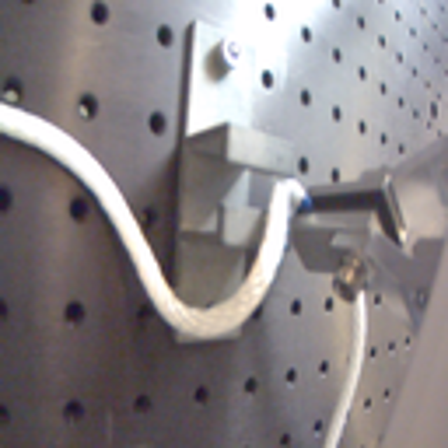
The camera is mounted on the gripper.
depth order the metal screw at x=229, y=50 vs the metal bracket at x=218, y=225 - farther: the metal screw
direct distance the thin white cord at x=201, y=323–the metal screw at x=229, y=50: 0.075 meters
